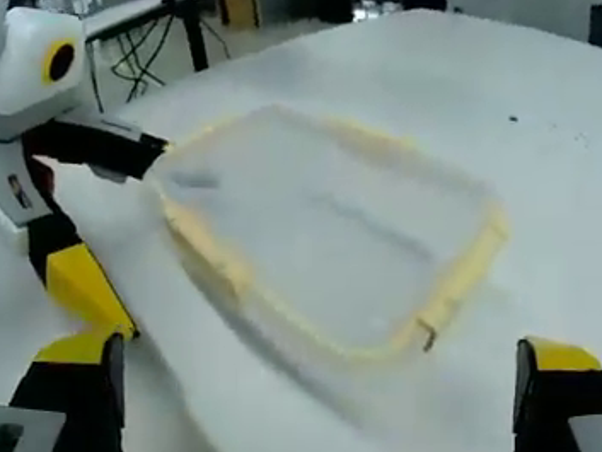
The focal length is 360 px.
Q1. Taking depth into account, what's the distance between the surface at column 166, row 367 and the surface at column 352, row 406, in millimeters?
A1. Approximately 99 millimeters

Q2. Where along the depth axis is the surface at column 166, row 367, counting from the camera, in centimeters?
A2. Approximately 17.8 centimeters

